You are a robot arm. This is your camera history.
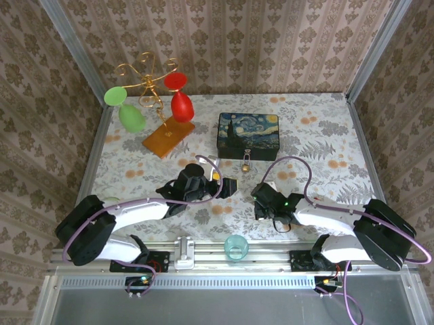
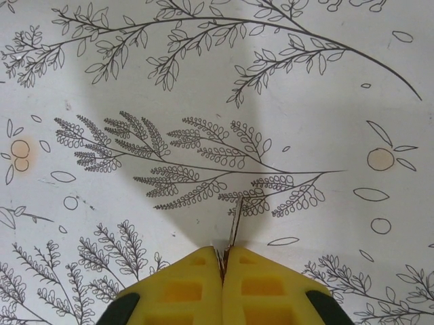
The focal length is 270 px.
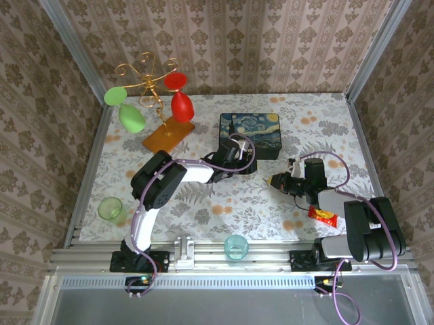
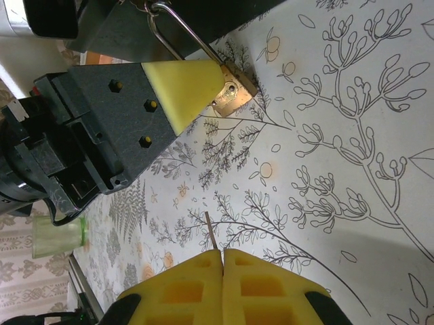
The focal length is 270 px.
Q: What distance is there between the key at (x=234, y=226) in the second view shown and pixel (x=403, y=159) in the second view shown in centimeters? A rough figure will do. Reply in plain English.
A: ~6 centimetres
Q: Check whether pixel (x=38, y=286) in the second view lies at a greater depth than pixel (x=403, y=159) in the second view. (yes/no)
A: yes
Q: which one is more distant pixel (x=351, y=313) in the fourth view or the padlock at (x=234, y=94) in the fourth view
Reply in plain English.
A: My answer is the padlock at (x=234, y=94) in the fourth view.
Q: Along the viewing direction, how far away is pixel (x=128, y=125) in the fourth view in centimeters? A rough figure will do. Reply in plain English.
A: Approximately 12 centimetres.
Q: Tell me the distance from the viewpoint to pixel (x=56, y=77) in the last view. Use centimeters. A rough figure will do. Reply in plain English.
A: That's 12 centimetres.
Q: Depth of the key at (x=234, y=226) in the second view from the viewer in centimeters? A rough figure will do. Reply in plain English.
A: It's roughly 10 centimetres from the lens.
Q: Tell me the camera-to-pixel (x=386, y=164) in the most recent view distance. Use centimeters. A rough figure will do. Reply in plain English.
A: It's about 10 centimetres away.
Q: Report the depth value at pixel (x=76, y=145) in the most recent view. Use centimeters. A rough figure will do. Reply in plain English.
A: Maybe 13 centimetres.
